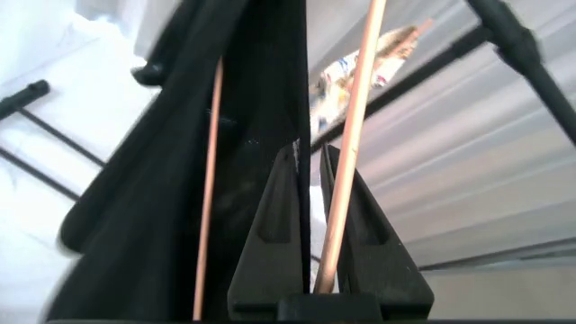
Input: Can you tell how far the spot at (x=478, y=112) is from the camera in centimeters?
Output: Around 99.4 centimeters
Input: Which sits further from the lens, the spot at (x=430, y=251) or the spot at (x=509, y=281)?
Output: The spot at (x=430, y=251)
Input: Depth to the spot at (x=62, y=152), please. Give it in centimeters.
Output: Around 97.2 centimeters
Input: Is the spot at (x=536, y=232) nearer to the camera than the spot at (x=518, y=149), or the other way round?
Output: The spot at (x=518, y=149)
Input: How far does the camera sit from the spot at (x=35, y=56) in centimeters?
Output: Around 104.0 centimeters
